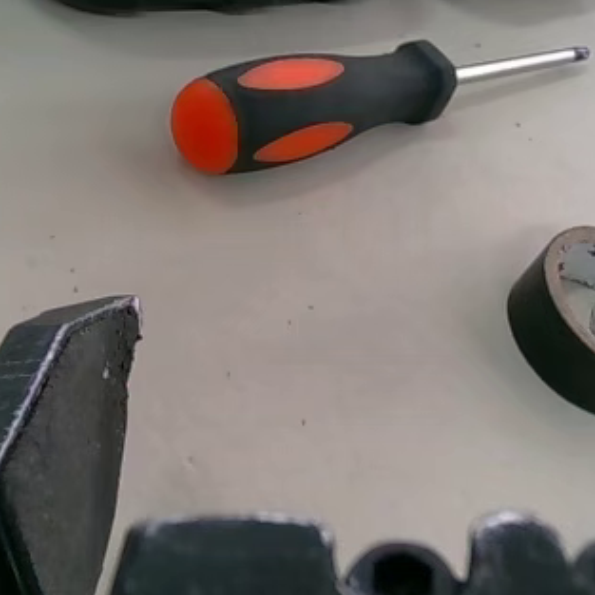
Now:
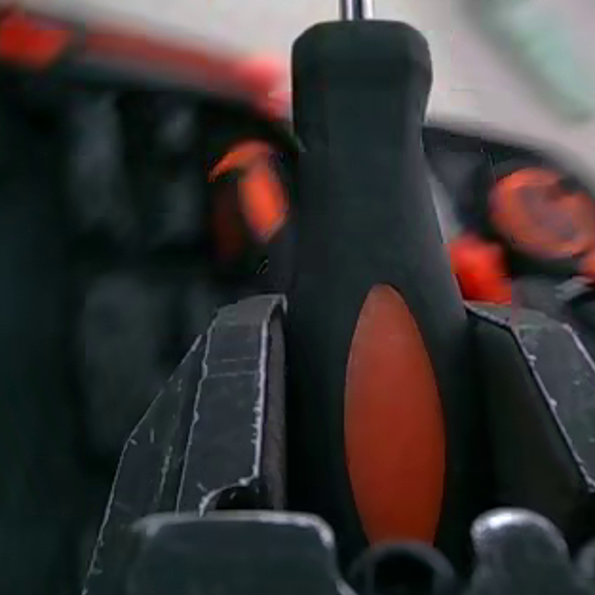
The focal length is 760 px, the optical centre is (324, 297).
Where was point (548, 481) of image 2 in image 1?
on the gripper
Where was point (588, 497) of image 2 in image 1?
on the gripper
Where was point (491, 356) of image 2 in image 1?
on the gripper
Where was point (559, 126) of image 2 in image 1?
out of view
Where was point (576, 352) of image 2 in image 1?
on the gripper
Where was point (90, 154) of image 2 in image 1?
out of view
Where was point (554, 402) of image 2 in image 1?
on the gripper
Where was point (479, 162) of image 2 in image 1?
out of view
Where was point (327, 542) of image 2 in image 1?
on the gripper
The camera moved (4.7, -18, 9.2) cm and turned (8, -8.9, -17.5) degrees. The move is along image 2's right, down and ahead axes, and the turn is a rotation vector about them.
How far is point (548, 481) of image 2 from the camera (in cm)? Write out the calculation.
Same point in image 1: it moves with the camera, so can't triangulate
Depth ≈ 6.9 cm
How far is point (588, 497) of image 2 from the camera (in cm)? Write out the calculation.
Same point in image 1: it moves with the camera, so can't triangulate
Depth ≈ 6.3 cm
